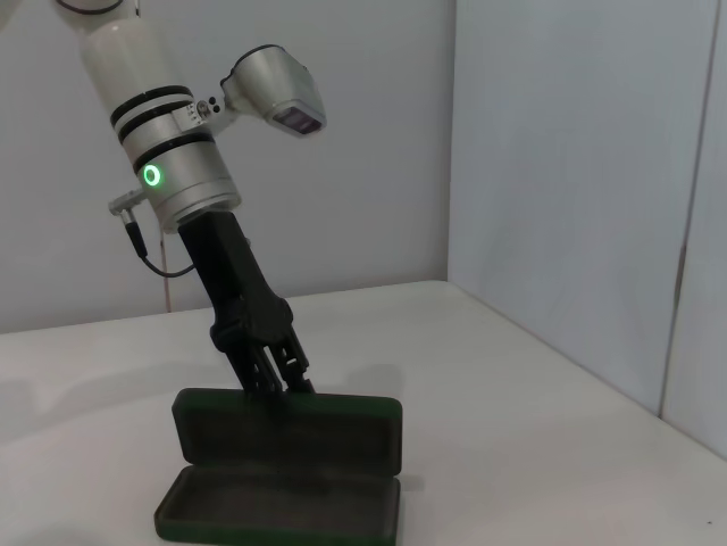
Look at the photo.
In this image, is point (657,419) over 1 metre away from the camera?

No

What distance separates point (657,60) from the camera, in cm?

61.3 centimetres

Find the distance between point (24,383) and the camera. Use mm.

677 millimetres

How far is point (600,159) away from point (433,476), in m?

0.356 metres

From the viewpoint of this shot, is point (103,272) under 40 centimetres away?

No

